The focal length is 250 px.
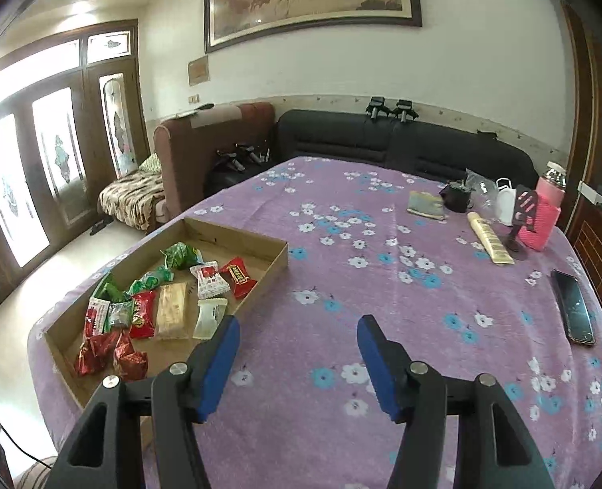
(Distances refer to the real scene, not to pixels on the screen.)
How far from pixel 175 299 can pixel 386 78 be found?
5.823 feet

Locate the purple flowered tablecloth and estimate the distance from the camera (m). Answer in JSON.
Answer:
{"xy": [380, 288], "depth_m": 0.296}

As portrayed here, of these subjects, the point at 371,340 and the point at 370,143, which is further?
the point at 370,143

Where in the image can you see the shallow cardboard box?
(278, 252)

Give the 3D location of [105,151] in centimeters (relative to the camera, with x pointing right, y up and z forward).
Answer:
(-237.6, 117.0, 213.9)

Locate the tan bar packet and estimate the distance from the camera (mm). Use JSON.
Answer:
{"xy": [172, 310], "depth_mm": 250}

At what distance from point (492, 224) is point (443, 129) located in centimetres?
114.0

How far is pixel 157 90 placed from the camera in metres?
2.263

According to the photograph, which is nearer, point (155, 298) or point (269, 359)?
point (269, 359)

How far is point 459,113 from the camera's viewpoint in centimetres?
120.5

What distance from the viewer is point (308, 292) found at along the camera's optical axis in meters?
0.297

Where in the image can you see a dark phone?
(573, 306)

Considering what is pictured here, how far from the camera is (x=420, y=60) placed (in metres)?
1.145

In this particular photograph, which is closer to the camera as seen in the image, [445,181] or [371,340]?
[371,340]

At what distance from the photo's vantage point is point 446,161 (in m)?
1.209

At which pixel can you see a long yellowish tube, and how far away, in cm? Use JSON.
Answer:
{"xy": [490, 237], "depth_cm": 35.4}

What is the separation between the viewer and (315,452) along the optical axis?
143 millimetres

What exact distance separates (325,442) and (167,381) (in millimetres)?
160

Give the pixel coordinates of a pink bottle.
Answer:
(541,218)

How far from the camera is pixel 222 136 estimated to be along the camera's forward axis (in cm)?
141.5

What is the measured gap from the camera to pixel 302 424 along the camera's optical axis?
0.541 ft

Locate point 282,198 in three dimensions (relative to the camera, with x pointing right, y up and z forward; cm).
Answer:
(-4.0, 9.7, 51.6)

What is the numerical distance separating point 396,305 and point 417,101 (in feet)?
5.297
